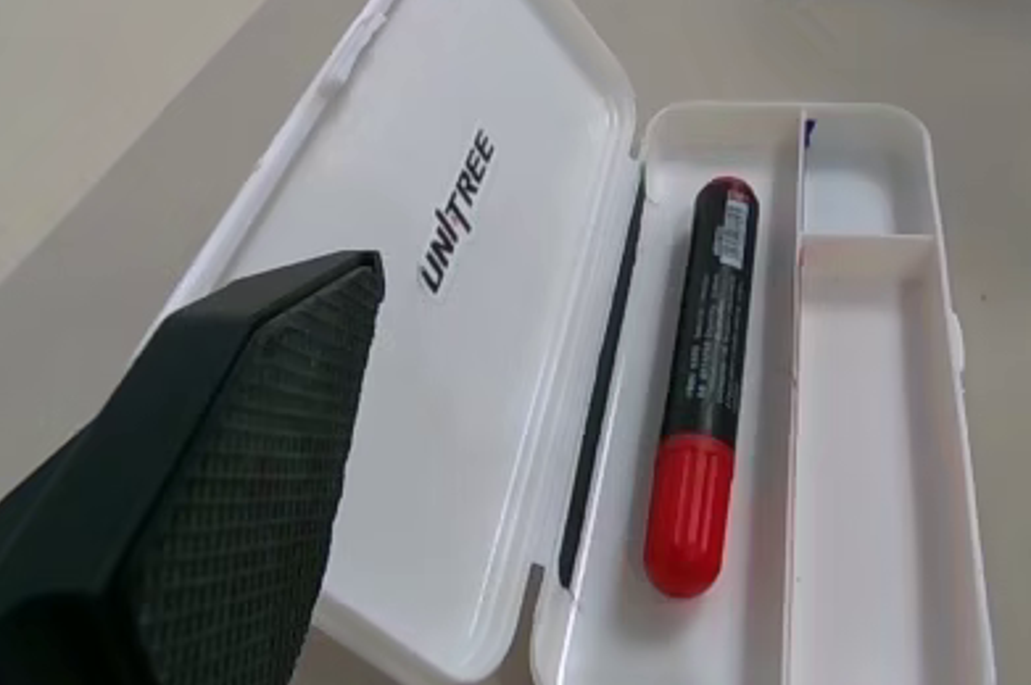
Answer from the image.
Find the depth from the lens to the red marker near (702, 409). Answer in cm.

roughly 23.8 centimetres

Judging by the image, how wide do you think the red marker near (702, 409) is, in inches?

roughly 0.6 inches

